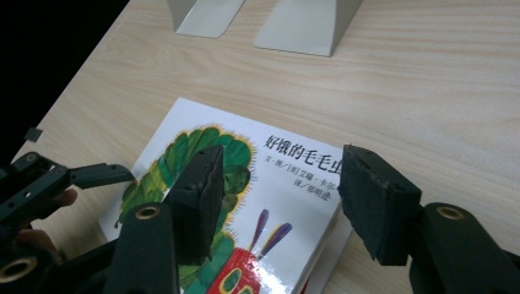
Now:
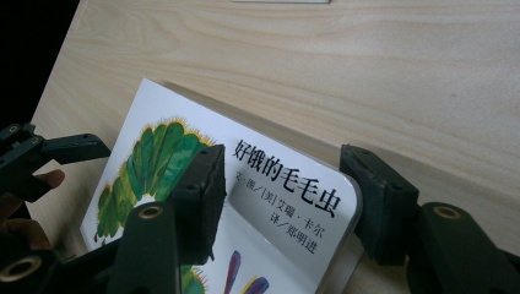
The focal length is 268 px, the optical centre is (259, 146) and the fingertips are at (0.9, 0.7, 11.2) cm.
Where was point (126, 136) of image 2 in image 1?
[159, 140]
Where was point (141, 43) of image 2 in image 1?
[170, 69]
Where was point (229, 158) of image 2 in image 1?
[261, 148]
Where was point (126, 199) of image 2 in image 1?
[156, 188]
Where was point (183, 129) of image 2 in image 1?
[219, 131]
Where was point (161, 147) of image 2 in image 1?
[196, 146]
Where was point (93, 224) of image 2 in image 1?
[116, 214]
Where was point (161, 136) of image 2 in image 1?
[196, 138]
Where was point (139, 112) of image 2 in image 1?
[173, 121]
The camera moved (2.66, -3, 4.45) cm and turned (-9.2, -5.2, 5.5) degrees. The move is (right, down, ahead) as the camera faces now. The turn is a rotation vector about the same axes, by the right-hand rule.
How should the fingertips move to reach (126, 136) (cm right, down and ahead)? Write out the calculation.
Same point in image 1: (159, 140)
Lens distortion: small
Without the rotation = (159, 140) rotated by (9.2, 5.2, -5.5) degrees = (183, 106)
Shift in x = 183 - 126 = 57 px
Pixels from centre = 183 - 259 = -76 px
Depth = (focal length · move right - pixels from centre · move ahead) / shift = (268 · 2.66 - (-76) · 4.45) / 57 = (712.88 - (-338.2)) / 57 = 1051.08 / 57 = 18.4 cm
Right of the camera = (x - centre x) · depth / focal length = (126 - 259) · 18.4 / 268 = -9.1 cm
Down from the camera = (y - centre y) · depth / focal length = (136 - 146) · 18.4 / 268 = -0.7 cm
From the fingertips = (right, down, depth) - fingertips = (-9.1, -0.7, 18.4) - (0.9, 0.7, 11.2) = (-10.0, -1.4, 7.2) cm
Between the fingers? no
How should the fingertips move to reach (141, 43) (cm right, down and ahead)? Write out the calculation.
Same point in image 1: (170, 69)
Lens distortion: small
Without the rotation = (170, 69) rotated by (9.2, 5.2, -5.5) degrees = (183, 31)
Shift in x = 183 - 141 = 42 px
Pixels from centre = 183 - 259 = -76 px
Depth = (focal length · move right - pixels from centre · move ahead) / shift = (268 · 2.66 - (-76) · 4.45) / 42 = (712.88 - (-338.2)) / 42 = 1051.08 / 42 = 25.0 cm
Right of the camera = (x - centre x) · depth / focal length = (141 - 259) · 25.0 / 268 = -11.0 cm
Down from the camera = (y - centre y) · depth / focal length = (43 - 146) · 25.0 / 268 = -9.6 cm
From the fingertips = (right, down, depth) - fingertips = (-11.0, -9.6, 25.0) - (0.9, 0.7, 11.2) = (-11.9, -10.3, 13.8) cm
Between the fingers? no
